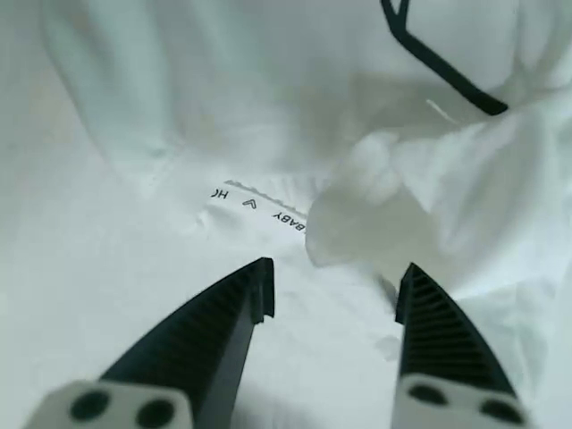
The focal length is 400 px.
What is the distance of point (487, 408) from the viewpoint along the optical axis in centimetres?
7.2

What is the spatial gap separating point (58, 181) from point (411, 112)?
14.1cm

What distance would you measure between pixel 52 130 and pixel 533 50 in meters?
0.177

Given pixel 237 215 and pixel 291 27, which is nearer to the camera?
pixel 291 27

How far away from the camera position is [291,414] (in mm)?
220

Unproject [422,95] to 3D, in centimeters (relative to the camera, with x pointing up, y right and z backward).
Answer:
(4.3, 4.6, -14.5)

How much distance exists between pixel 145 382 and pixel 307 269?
0.106 meters

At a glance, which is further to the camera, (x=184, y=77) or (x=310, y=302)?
(x=310, y=302)

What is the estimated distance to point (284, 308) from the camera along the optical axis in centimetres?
18.9

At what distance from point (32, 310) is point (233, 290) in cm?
13.4

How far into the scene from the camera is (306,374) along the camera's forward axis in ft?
0.679

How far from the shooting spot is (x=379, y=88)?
0.145 m

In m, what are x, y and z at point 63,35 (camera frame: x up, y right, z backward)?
(0.062, -0.080, -0.139)

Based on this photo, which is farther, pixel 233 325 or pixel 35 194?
pixel 35 194

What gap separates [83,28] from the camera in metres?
0.137

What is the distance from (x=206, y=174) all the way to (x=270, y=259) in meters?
0.048

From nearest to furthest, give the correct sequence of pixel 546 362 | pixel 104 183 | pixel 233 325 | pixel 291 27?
pixel 233 325, pixel 291 27, pixel 104 183, pixel 546 362

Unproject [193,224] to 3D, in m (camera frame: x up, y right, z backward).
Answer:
(-0.004, -0.043, -0.171)

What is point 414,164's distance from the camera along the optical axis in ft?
0.507

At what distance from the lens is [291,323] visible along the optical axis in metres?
0.193

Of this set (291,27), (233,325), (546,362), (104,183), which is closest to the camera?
(233,325)

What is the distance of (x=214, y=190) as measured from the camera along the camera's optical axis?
0.539ft

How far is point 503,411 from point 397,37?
0.116 metres
